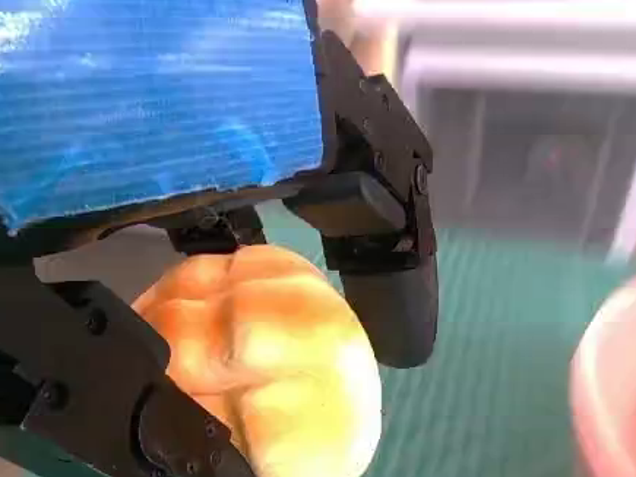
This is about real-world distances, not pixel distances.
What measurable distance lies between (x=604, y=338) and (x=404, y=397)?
12.3 cm

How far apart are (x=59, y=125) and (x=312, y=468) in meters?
0.080

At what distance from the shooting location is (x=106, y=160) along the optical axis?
62 mm

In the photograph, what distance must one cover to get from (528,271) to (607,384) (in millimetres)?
194

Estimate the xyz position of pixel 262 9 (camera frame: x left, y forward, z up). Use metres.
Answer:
(0.007, 0.078, 0.030)

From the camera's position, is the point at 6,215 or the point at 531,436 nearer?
the point at 6,215

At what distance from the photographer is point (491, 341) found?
362mm

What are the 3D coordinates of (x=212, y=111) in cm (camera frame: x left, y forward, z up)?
(1.3, 7.2, 1.5)

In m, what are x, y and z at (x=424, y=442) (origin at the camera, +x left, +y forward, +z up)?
(-0.057, 0.298, -0.109)

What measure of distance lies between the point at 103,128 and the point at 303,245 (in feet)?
1.311

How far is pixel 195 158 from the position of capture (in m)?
0.070

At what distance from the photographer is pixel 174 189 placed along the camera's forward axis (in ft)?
0.225

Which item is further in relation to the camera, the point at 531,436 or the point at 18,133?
the point at 531,436

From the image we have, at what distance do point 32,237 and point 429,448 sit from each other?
10.81 inches

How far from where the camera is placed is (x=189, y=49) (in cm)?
6.9

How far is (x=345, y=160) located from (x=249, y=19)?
0.049m

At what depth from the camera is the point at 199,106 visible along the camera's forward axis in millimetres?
70

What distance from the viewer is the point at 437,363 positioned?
13.65 inches

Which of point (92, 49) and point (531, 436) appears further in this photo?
point (531, 436)

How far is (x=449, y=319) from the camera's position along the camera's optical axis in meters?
0.382

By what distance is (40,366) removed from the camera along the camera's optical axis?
7.3cm
